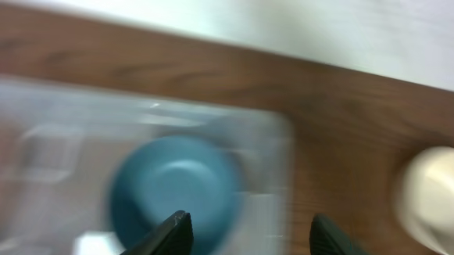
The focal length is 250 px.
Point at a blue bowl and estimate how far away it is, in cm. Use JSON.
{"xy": [177, 175], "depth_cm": 37.1}
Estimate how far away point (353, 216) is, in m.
0.418
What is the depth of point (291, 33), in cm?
40.7
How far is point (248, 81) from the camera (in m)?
0.462
